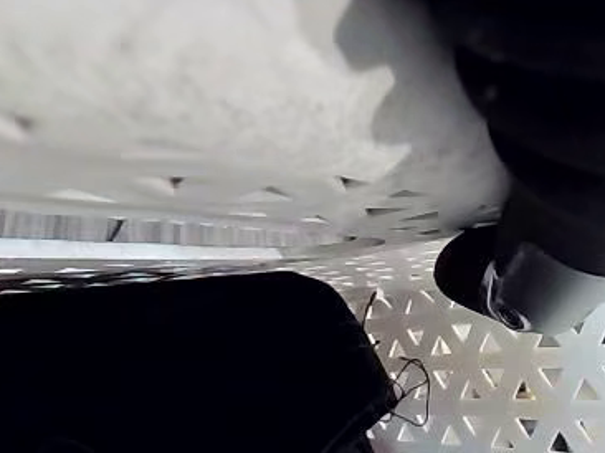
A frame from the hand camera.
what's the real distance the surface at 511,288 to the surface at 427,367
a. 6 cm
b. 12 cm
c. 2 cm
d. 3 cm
b

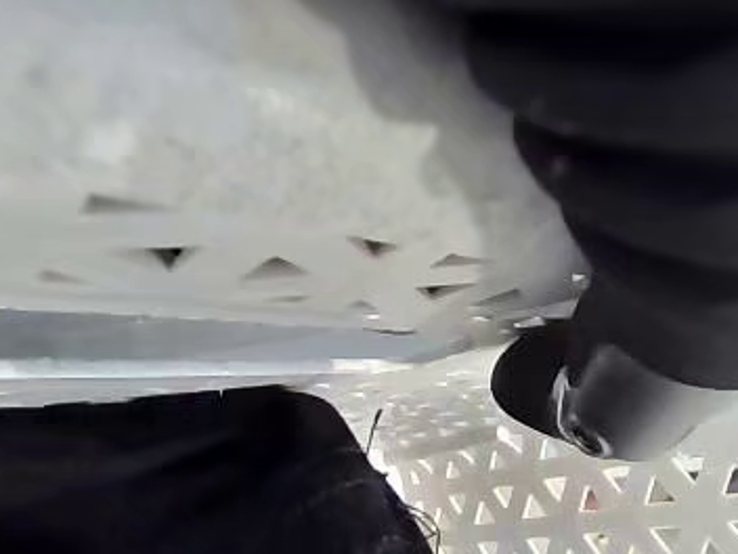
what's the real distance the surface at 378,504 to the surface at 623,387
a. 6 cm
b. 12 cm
a

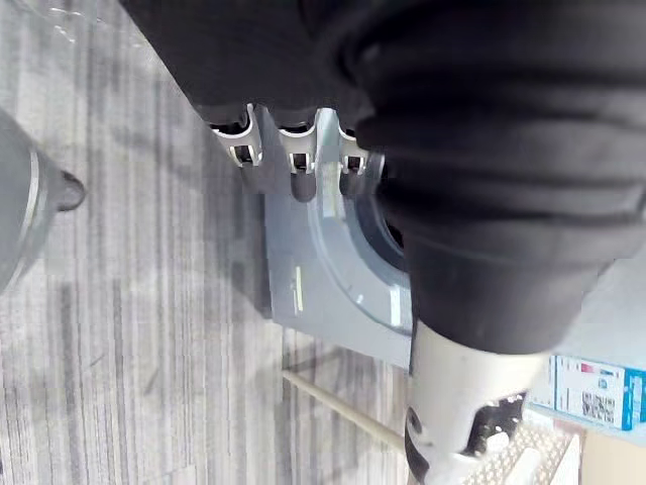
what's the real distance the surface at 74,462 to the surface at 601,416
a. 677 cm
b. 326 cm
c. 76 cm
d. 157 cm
c

